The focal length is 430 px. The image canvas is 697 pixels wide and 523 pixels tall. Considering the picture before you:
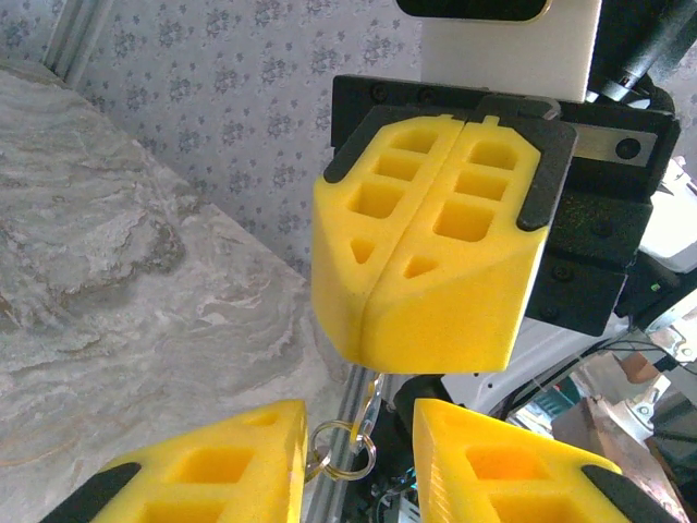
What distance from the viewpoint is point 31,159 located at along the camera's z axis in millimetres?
526

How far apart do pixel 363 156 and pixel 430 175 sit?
0.017 m

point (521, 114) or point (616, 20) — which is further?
point (616, 20)

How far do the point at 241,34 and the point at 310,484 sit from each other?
0.666m

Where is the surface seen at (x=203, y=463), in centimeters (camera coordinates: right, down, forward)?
(-2.5, 3.4, 7.2)

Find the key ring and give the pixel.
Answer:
(344,455)

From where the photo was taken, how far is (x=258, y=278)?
66.4 cm

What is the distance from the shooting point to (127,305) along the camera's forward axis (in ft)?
1.524

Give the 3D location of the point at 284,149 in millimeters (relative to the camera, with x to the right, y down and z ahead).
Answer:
(-121, -196, 746)

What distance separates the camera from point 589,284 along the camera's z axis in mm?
130

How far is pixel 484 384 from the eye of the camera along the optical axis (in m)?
0.440

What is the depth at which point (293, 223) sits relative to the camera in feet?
2.600

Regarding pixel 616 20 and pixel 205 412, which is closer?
pixel 616 20

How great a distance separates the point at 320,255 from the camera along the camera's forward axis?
0.291 ft

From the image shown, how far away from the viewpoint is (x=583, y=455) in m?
0.066

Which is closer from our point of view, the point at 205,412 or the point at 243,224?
the point at 205,412

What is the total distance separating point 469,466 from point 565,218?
0.091m

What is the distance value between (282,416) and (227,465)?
0.041 feet
